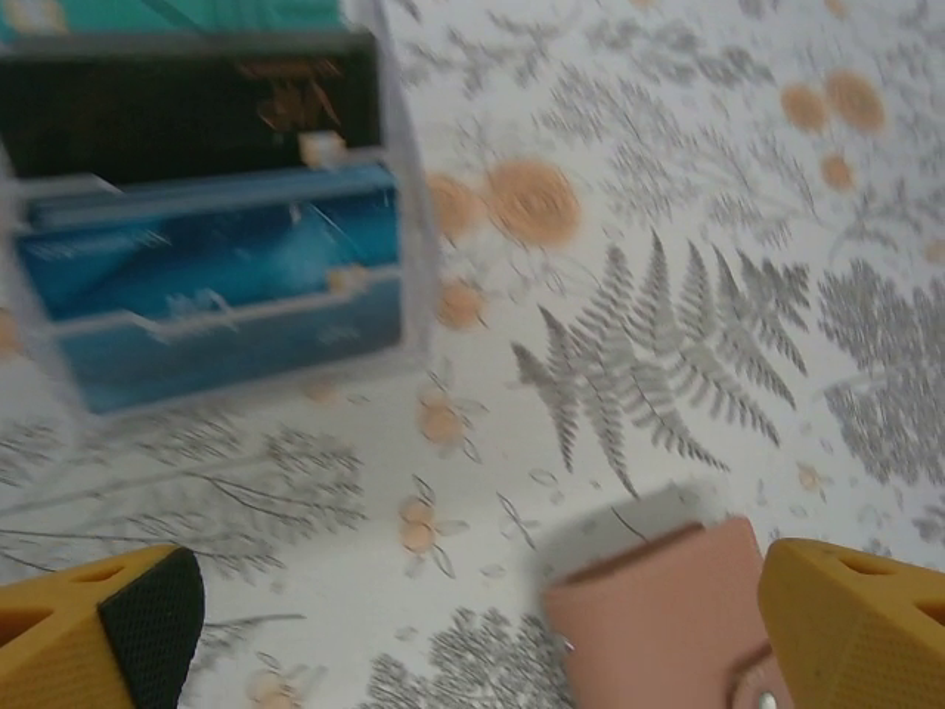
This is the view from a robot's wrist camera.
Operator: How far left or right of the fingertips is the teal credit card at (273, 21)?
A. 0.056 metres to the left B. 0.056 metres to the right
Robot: A. 0.056 metres to the left
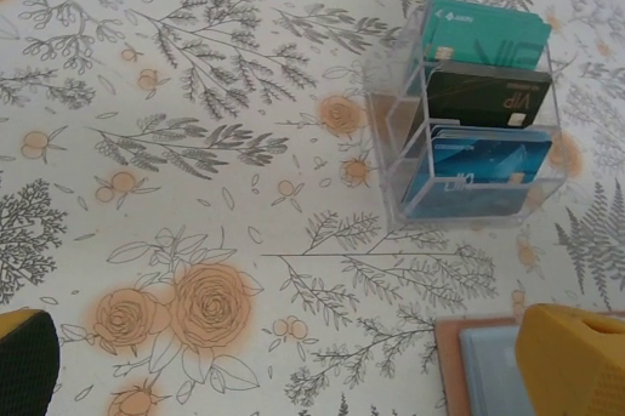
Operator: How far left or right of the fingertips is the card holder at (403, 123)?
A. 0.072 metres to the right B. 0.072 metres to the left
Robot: A. 0.072 metres to the right
